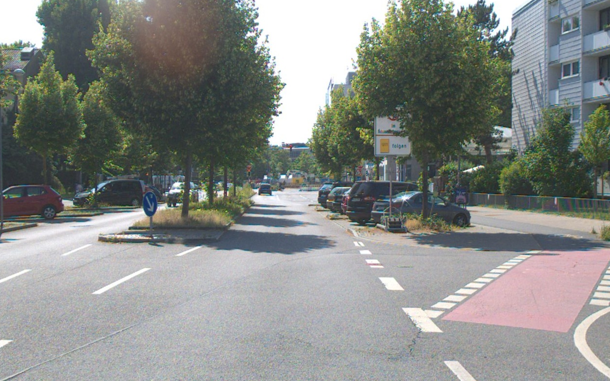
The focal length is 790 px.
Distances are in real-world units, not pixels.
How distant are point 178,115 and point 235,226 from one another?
485 centimetres

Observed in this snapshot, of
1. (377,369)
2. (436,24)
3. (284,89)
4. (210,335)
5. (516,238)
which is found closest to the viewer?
(377,369)

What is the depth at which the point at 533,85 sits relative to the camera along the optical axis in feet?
189

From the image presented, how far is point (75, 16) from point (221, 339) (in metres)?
76.9

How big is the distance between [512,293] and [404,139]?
15.0 meters

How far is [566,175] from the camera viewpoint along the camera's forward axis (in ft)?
134

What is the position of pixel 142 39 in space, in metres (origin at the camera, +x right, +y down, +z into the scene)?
(-5.23, -4.65, 25.26)

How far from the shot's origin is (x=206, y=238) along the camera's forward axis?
19.9m

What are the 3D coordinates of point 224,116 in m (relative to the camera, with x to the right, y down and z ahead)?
(-2.51, -2.21, 24.54)

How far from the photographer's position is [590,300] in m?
10.7

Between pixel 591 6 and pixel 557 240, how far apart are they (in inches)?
1132

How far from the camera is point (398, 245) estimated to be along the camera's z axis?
2038cm

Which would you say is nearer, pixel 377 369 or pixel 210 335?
pixel 377 369

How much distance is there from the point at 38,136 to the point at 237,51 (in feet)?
46.7

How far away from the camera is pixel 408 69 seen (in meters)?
24.6

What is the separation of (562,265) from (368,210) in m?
15.9

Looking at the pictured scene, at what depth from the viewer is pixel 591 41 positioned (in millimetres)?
46100

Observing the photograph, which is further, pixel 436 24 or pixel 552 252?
pixel 436 24

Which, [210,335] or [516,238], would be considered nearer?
[210,335]

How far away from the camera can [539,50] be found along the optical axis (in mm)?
56483

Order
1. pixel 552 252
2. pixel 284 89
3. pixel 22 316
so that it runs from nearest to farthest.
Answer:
1. pixel 22 316
2. pixel 552 252
3. pixel 284 89

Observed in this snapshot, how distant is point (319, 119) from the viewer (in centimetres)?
5924

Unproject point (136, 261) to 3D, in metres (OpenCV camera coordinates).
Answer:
(-3.09, 1.25, 14.47)
